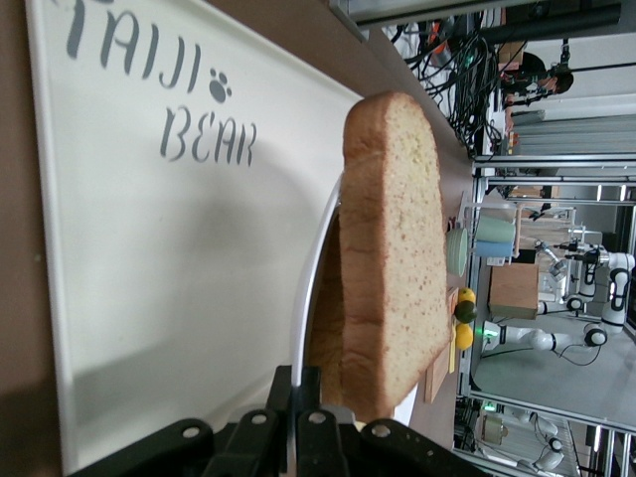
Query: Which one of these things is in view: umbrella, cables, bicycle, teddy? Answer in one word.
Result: cables
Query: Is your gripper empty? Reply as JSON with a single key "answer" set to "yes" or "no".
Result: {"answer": "no"}
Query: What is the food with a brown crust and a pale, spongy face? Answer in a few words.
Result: slices of bread
Query: Estimate the camera's range to the bear-printed tray @ <178, 269>. Answer in inches. Digits only.
Result: 8.8
